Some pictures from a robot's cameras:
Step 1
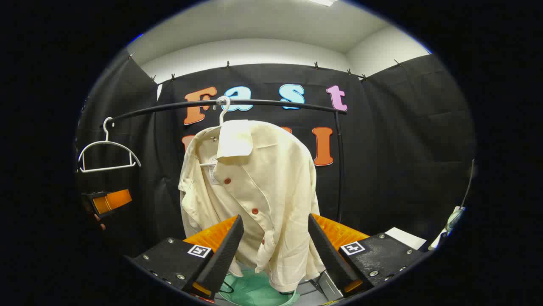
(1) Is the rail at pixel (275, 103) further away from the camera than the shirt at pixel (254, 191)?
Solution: Yes
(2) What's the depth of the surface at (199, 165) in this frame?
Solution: 14.2 inches
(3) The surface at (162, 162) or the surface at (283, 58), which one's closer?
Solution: The surface at (162, 162)
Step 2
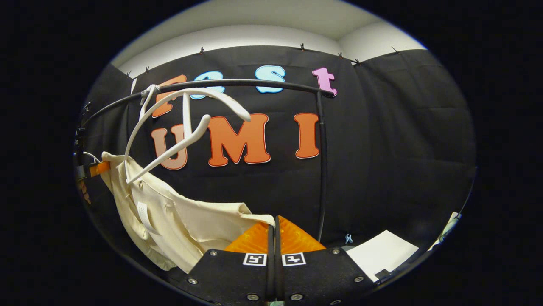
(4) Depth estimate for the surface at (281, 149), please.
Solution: 30.7 inches
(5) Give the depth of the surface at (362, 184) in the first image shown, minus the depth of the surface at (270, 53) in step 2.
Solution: 8.1 inches
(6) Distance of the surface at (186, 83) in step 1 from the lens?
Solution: 33.0 inches
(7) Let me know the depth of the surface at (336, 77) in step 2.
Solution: 31.8 inches
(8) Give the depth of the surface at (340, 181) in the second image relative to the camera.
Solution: 34.0 inches
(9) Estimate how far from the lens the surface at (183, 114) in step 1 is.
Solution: 34.1 inches
